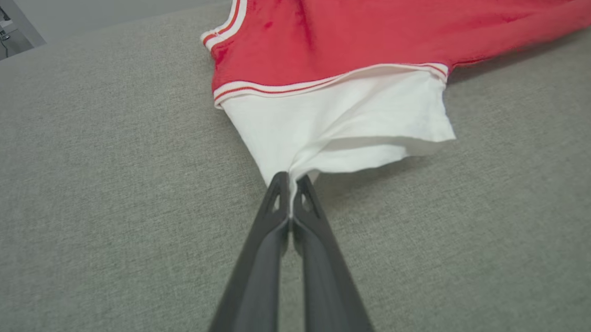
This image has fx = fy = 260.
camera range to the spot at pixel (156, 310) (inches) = 5.0
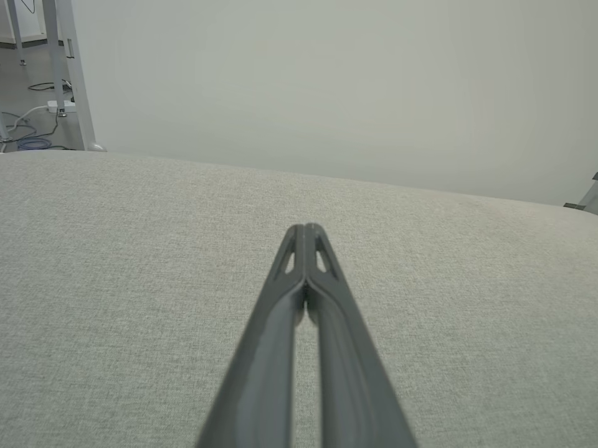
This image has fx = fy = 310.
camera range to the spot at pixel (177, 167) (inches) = 16.3
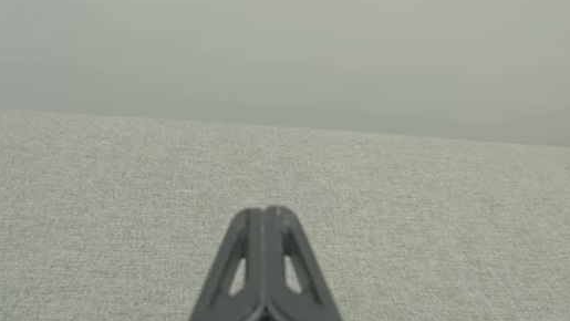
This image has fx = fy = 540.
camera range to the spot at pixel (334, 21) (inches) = 25.6
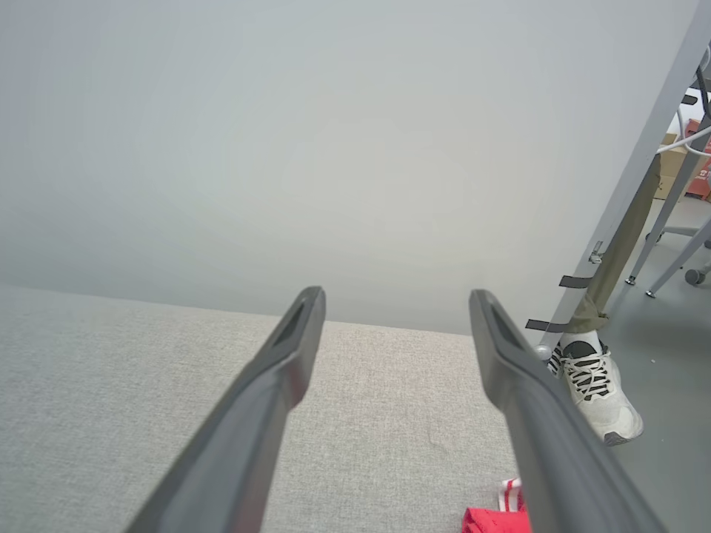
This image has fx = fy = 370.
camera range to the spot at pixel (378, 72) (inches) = 16.5
